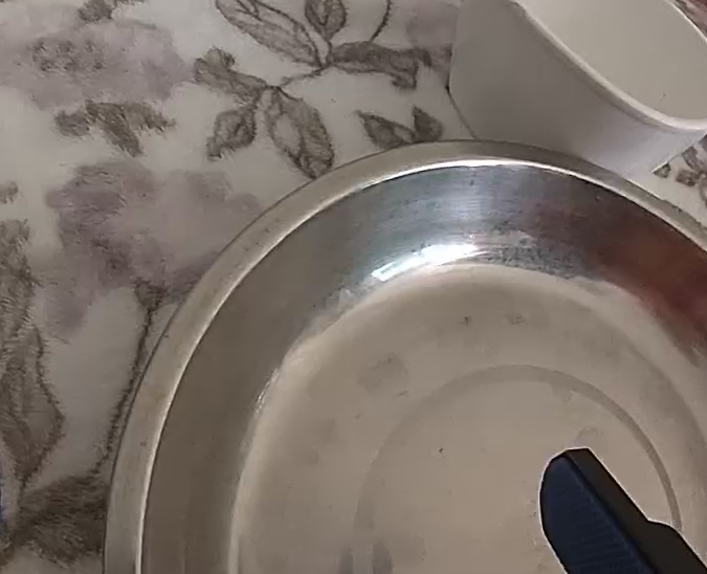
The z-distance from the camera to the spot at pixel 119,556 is 11.1 cm.
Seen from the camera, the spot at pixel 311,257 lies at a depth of 16.8 cm.
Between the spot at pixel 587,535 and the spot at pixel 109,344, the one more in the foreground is the spot at pixel 587,535.
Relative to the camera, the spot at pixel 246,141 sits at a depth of 21.0 cm.
